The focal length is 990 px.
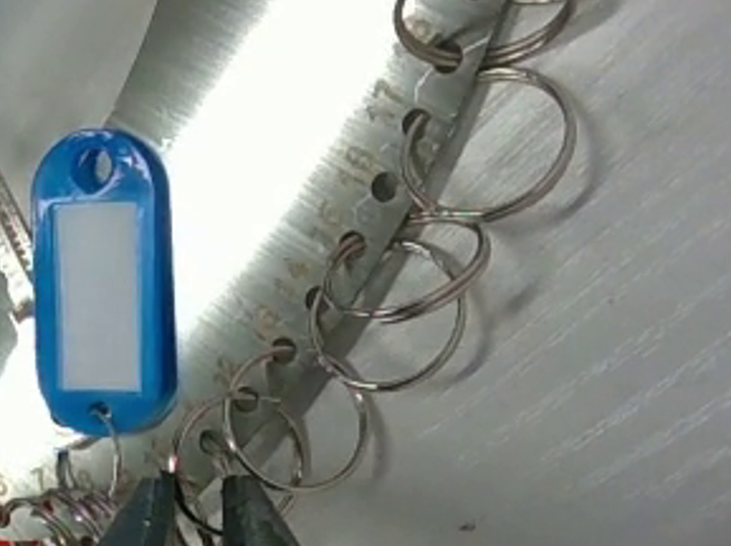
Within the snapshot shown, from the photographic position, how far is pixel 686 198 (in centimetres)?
13.2

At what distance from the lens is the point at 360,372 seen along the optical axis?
0.150 meters

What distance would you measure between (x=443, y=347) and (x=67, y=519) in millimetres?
72

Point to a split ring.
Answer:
(198,532)

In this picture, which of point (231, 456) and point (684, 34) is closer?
point (684, 34)

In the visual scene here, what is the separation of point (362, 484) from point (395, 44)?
0.064 meters

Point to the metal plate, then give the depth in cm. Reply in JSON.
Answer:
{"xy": [289, 102], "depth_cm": 15.2}

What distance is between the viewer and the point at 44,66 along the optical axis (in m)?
0.170

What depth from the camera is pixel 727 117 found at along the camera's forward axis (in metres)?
0.131

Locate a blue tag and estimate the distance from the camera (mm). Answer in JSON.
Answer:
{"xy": [104, 291], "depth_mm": 151}

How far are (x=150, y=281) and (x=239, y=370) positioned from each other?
19 mm

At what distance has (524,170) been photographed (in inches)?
5.51

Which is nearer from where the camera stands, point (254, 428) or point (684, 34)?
point (684, 34)

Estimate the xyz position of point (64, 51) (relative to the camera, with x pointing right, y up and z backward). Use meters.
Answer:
(-0.052, 0.038, -0.168)

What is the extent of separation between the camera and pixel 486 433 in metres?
0.143

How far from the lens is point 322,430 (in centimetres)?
15.2

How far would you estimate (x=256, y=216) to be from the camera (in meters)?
0.154

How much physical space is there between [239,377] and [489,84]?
0.056 metres

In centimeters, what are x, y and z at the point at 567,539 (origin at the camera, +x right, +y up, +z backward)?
(2.8, -3.7, -13.9)
